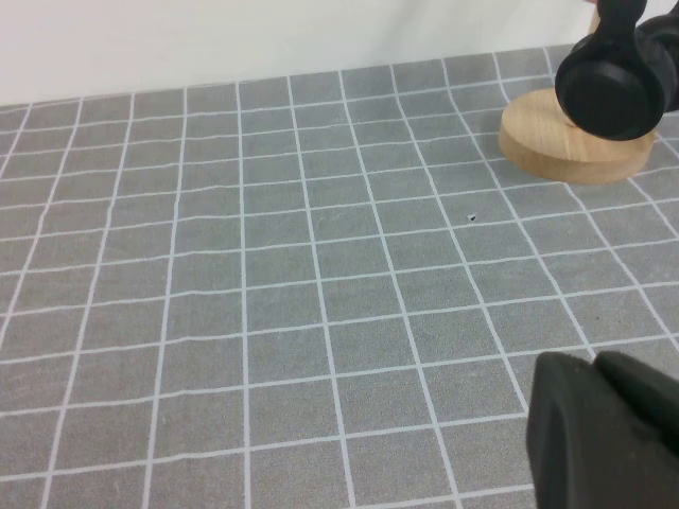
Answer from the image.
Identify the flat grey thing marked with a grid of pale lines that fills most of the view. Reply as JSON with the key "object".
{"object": "tiled surface"}
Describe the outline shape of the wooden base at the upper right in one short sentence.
The wooden base is a round disc.
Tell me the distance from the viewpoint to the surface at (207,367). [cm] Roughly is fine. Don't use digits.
thirty-nine centimetres
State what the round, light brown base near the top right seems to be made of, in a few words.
Light-colored wood
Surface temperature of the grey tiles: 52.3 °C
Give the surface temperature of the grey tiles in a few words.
52.3 °C
